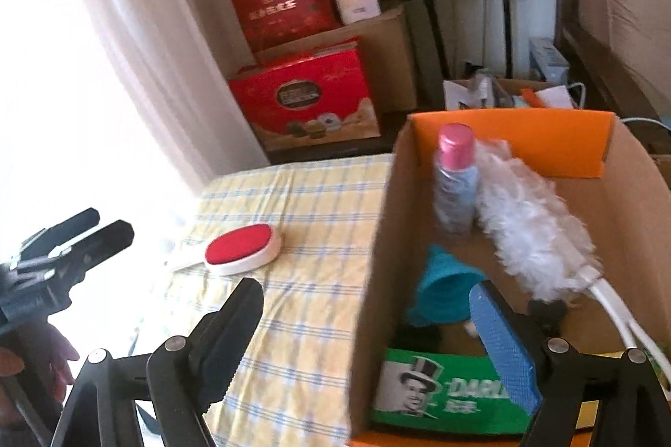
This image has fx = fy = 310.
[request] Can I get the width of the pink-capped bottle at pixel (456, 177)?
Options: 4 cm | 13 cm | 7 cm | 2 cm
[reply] 4 cm
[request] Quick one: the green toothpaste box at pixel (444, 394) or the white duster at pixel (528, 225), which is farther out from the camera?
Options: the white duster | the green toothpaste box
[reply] the white duster
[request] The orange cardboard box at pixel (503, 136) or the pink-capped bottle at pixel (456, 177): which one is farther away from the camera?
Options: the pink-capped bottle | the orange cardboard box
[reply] the orange cardboard box
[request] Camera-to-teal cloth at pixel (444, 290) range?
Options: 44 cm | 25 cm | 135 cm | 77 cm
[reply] 25 cm
